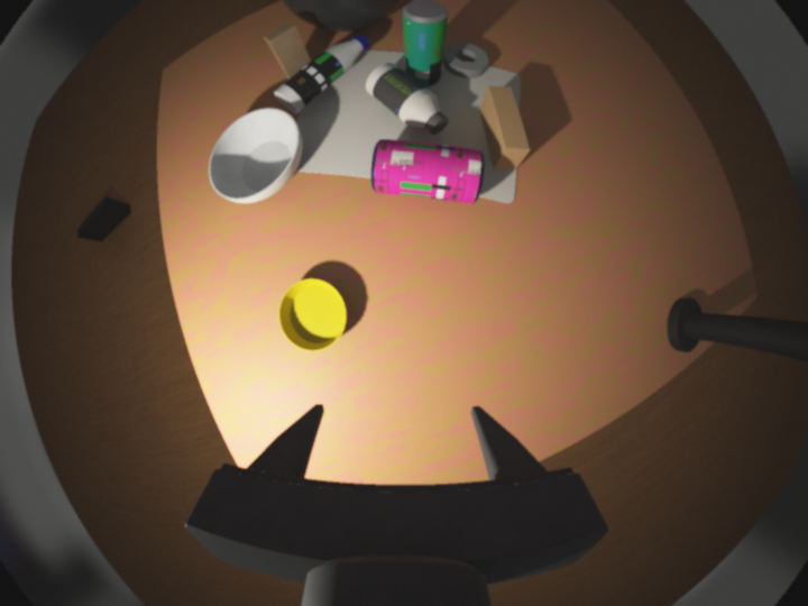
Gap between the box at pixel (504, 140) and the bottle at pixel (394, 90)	5.3 centimeters
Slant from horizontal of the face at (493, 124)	89 deg
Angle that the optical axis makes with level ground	88 deg
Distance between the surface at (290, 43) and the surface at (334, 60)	7.2 centimeters
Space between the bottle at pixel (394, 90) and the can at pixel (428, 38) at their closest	0.8 centimeters
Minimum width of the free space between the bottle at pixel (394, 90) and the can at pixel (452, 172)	2.5 centimeters
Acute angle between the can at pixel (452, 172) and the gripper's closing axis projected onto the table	6 deg
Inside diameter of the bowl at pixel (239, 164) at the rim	13.3 centimeters
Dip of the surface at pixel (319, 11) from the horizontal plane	80 deg
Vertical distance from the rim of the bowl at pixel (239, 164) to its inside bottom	4.6 centimeters
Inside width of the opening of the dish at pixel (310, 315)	8.3 centimeters
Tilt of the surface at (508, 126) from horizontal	0 deg
